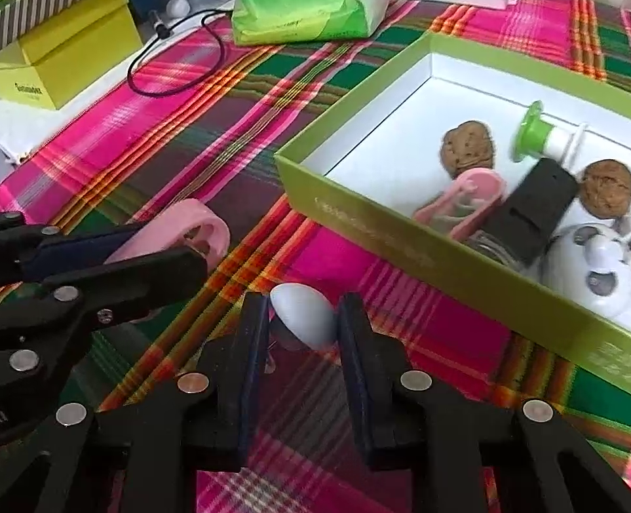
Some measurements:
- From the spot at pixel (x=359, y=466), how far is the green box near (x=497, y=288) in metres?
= 0.076
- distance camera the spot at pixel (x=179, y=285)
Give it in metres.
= 0.122
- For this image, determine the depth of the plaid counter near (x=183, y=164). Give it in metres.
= 0.240
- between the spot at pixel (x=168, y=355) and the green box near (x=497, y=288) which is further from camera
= spot at pixel (x=168, y=355)
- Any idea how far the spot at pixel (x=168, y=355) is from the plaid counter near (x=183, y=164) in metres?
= 0.129
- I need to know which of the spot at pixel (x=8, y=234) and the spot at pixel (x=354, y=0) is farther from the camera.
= spot at pixel (x=354, y=0)
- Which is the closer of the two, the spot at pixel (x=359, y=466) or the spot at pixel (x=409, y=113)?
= spot at pixel (x=359, y=466)
